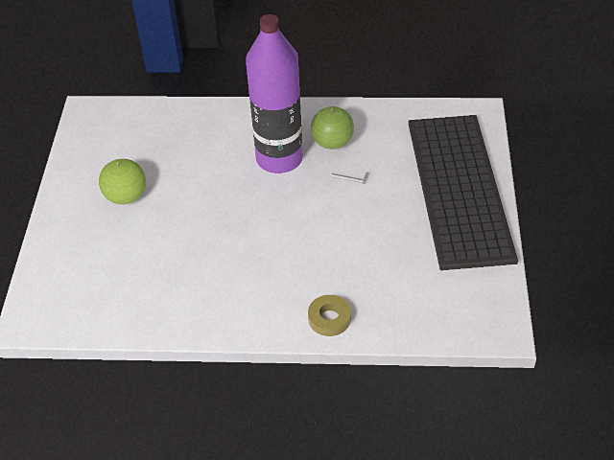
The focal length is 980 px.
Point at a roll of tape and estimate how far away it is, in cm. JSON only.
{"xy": [333, 324], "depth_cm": 153.9}
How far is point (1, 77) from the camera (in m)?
3.167
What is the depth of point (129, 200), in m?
1.716
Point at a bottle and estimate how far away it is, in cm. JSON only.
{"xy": [274, 99], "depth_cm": 165.0}
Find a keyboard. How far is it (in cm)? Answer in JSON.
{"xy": [460, 194], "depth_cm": 171.5}
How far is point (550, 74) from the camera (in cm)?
309.0
